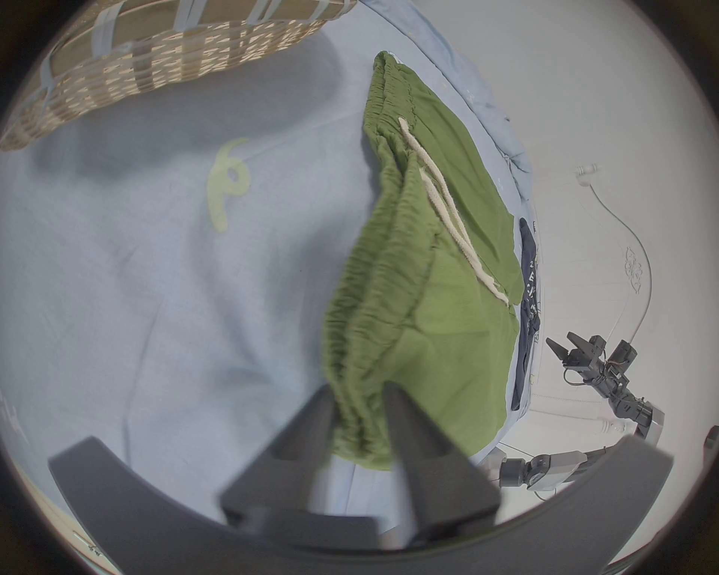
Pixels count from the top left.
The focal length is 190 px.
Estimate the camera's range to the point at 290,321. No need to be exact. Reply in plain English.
The distance from the camera to the point at 290,321 is 10 cm.
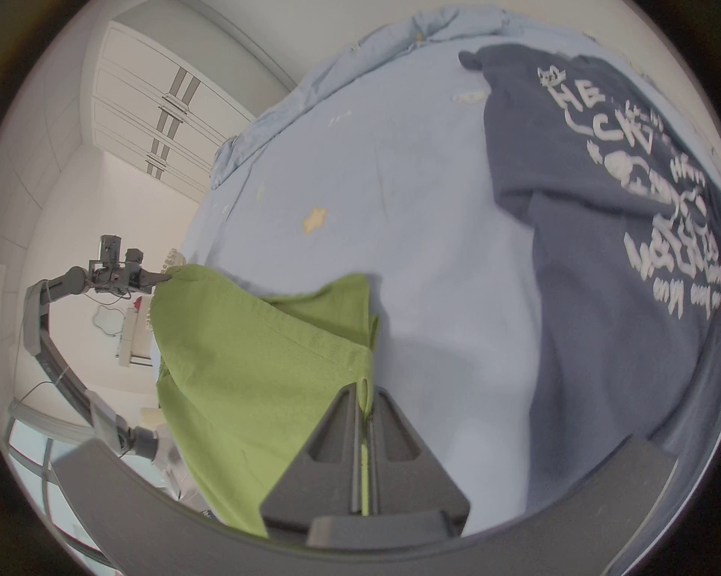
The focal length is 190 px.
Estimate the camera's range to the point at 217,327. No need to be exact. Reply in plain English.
The distance from the camera to the point at 217,327 is 20 cm.
